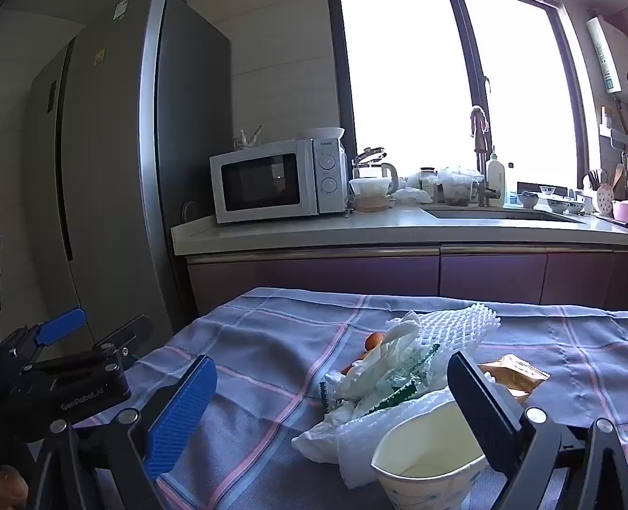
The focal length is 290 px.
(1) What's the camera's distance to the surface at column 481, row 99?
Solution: 108.5 cm
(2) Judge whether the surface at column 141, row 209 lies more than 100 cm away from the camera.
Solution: nope
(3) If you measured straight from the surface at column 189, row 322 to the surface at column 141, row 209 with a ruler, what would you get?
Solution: 39.8 cm
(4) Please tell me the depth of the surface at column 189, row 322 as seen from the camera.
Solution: 86.2 cm
